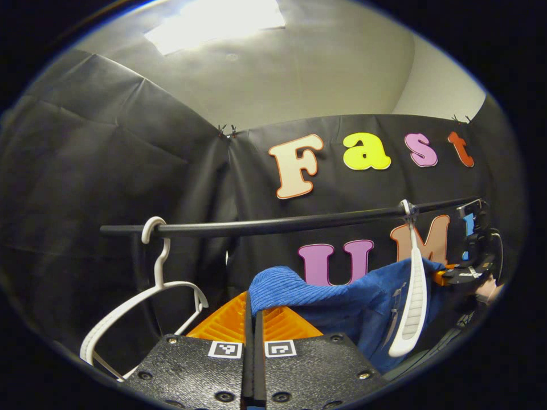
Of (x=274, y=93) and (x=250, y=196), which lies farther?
(x=274, y=93)

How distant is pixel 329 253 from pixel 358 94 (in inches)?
47.37

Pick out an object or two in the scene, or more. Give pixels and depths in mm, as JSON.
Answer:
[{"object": "black rail", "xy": [276, 225], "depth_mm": 181}]

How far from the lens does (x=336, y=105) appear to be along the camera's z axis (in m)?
0.997

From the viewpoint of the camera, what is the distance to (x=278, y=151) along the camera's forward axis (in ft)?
2.800

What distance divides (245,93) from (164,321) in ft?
4.538

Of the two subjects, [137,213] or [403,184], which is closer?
[137,213]

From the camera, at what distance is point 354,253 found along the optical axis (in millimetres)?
644

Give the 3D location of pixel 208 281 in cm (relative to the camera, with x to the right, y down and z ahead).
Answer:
(-23.9, 32.9, 59.7)

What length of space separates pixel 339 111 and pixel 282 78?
449 mm

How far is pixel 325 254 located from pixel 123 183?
2.435ft

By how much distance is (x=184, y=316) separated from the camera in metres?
0.434

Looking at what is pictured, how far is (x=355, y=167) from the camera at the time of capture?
71.6 centimetres

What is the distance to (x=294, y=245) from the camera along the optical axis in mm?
737

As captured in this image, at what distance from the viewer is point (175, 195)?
1.746 feet

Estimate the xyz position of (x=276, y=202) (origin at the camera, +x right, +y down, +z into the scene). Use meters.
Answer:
(0.014, -0.013, 0.797)

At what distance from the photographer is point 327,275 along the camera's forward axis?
0.658 m
